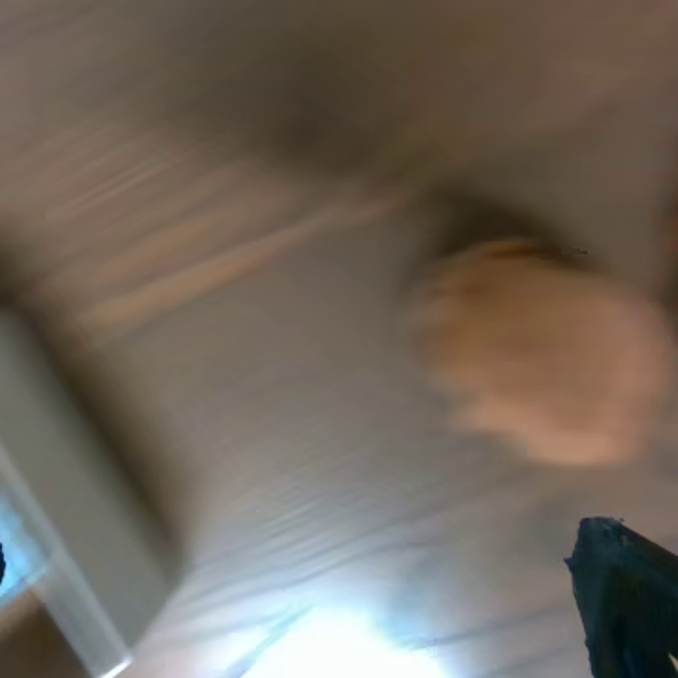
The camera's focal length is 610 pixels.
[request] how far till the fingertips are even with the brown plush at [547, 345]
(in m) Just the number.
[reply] 0.158
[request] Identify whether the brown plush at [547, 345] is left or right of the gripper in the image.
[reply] right
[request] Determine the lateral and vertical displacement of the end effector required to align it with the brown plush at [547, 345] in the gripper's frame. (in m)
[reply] 0.110 right, 0.038 down
